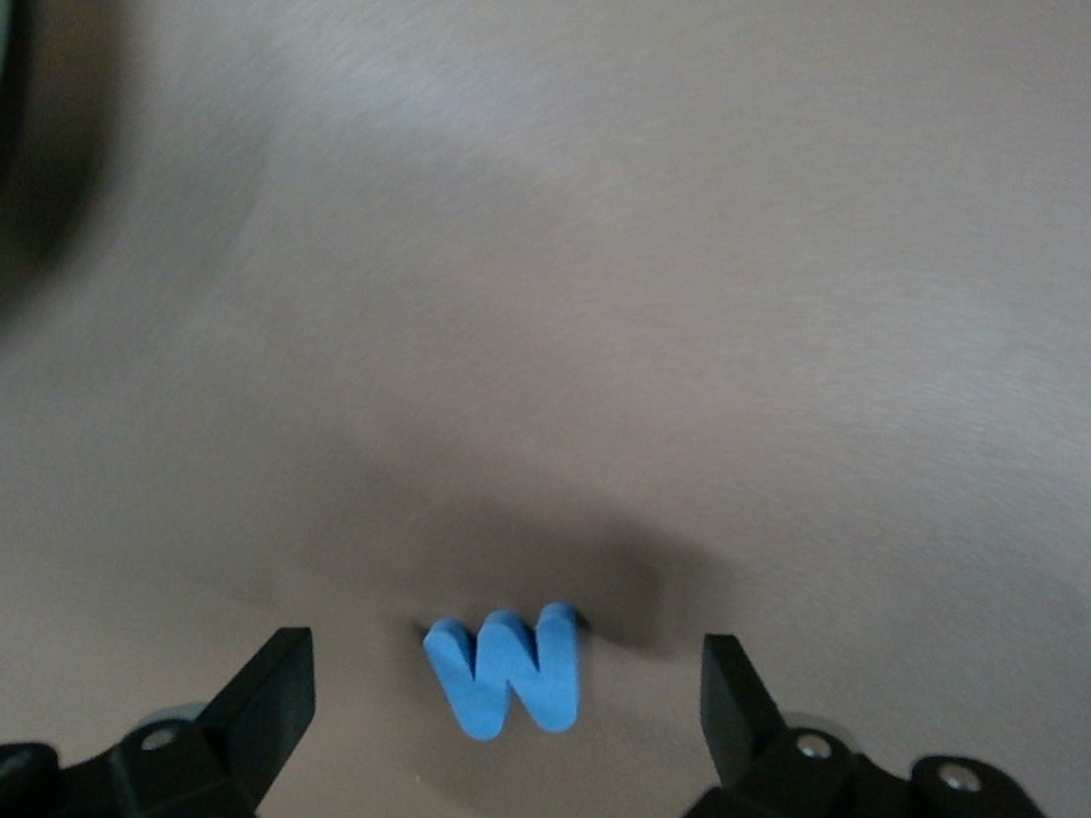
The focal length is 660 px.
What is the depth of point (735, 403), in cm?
15.4
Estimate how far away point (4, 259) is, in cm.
16.8
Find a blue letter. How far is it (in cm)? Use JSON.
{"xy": [479, 682], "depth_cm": 16.7}
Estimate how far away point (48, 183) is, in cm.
16.3
